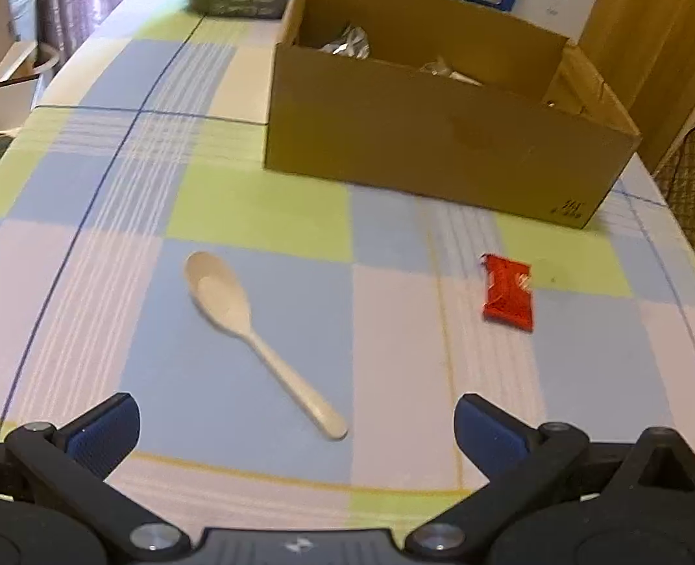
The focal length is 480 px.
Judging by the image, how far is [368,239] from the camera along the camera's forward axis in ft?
1.30

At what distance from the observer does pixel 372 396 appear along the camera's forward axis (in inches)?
12.28

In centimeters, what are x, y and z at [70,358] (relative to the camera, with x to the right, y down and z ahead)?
(-18.1, 5.0, 27.8)

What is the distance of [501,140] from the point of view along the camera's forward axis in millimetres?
387

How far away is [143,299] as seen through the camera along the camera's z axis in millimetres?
318

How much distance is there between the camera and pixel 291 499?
262 millimetres

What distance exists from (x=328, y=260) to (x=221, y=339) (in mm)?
107

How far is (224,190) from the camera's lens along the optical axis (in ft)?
1.31

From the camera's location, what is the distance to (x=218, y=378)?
297mm

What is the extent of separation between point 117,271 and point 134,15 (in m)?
0.48

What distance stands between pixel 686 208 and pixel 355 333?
38.63 inches

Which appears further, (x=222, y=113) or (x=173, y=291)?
(x=222, y=113)

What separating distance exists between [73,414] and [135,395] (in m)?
0.04

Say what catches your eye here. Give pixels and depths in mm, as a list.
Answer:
- pale spoon (223, 299): 319 mm
- open cardboard box (437, 139): 390 mm
- red snack packet (508, 291): 368 mm

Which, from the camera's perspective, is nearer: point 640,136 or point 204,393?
point 204,393

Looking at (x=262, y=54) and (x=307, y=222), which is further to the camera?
(x=262, y=54)

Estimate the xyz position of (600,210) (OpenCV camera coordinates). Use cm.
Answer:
(29.8, -8.2, 50.7)

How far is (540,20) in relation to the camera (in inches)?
24.39
